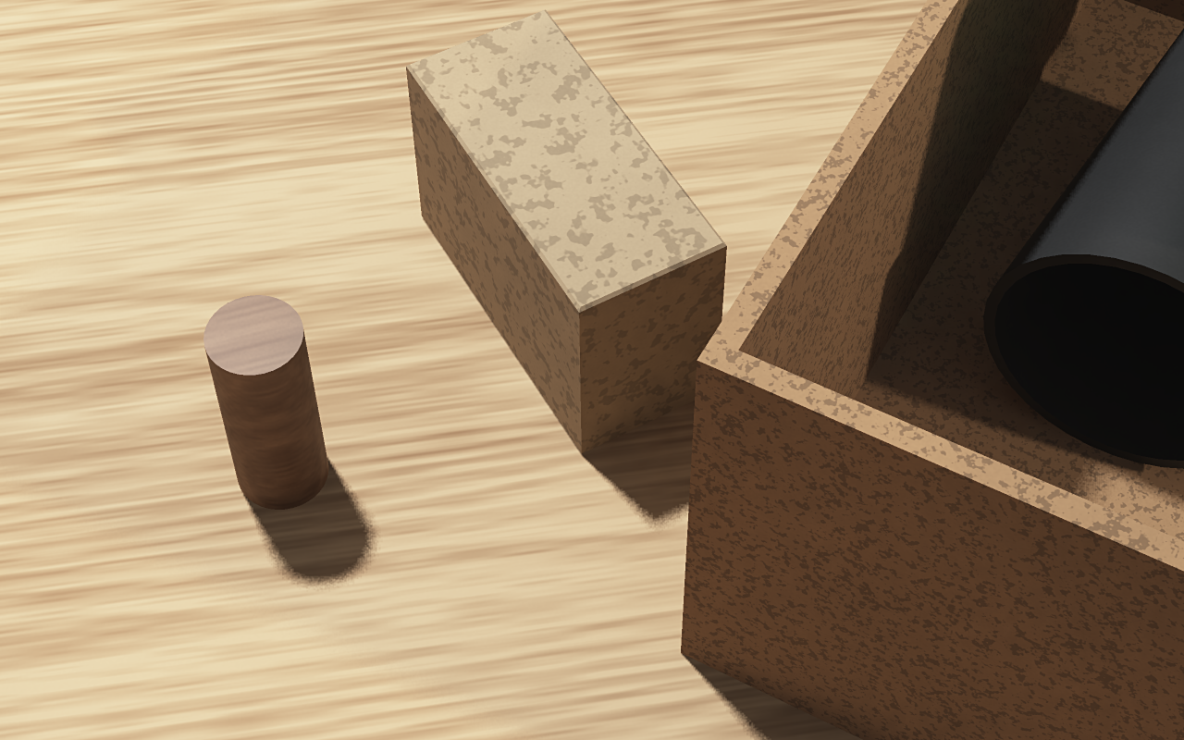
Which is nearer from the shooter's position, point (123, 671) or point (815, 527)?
point (815, 527)

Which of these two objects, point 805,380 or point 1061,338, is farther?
point 1061,338

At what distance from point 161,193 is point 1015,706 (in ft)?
0.93

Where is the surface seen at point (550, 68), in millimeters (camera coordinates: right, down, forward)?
(-10, -76, 566)

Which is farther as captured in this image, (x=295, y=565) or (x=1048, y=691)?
(x=295, y=565)

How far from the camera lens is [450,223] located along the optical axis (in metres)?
0.59

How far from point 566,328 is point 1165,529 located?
157 mm

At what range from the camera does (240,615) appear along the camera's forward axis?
0.54 metres

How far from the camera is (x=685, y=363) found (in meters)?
0.56

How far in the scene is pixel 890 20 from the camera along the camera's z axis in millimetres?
660

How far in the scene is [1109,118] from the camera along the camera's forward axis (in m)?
0.63

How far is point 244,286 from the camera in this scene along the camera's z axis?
0.60 meters

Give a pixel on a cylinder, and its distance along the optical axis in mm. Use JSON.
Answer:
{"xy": [267, 400], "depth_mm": 524}

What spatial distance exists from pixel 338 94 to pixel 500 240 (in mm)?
112

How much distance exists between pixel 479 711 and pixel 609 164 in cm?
13.6

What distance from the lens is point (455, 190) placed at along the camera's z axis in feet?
1.88

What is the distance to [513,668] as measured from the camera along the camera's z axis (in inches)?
21.09

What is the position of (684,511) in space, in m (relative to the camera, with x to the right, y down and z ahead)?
(0.023, 0.036, 0.561)
